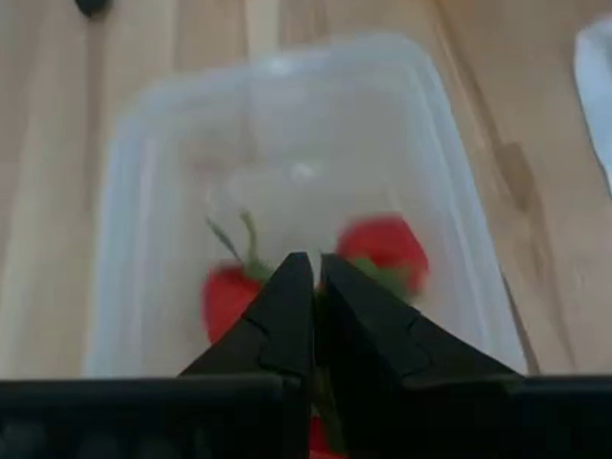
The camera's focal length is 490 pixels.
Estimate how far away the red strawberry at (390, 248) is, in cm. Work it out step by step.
Real span ≈ 2.9 cm
Endpoints: (349, 226), (428, 268)
Span in the image = √((428 - 349)² + (268 - 226)²) = 89 px
Distance from the camera = focal length × real span / span in the image = 490 × 2.9 / 89 = 16.0 cm
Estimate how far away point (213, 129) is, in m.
0.198
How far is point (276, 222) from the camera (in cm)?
20.6
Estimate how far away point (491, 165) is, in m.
0.196
